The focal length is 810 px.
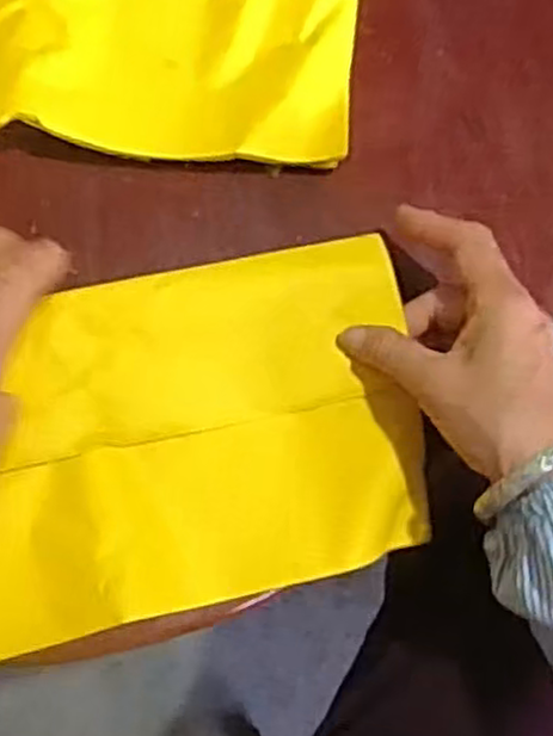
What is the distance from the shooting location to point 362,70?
0.519 meters

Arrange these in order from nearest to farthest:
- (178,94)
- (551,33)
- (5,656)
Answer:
(5,656), (178,94), (551,33)

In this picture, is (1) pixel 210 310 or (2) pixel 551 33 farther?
(2) pixel 551 33

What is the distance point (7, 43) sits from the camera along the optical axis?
461 millimetres

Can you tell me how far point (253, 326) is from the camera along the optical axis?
45.5 centimetres

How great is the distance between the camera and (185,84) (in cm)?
48.2

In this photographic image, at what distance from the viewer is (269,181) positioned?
49.8 centimetres

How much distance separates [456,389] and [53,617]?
0.755ft

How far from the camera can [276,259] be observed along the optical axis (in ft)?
1.530

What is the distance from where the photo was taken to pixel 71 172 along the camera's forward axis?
0.482 metres

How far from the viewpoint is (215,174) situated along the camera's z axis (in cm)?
49.2

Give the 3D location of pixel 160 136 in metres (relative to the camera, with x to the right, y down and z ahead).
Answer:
(-0.066, -0.121, 0.472)

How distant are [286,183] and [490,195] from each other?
117 mm

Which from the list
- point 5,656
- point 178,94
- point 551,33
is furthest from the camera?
point 551,33

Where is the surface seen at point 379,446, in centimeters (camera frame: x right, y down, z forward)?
(5.3, 4.5, 44.8)

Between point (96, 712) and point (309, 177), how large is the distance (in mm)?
627

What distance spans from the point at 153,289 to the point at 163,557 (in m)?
0.144

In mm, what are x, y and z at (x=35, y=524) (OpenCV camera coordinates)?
(-128, 82, 409)

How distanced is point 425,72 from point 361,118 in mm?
47

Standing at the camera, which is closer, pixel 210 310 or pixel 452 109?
pixel 210 310

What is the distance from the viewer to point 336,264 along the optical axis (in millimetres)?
466

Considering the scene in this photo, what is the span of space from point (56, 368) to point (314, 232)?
6.80 inches

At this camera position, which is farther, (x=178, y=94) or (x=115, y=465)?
(x=178, y=94)
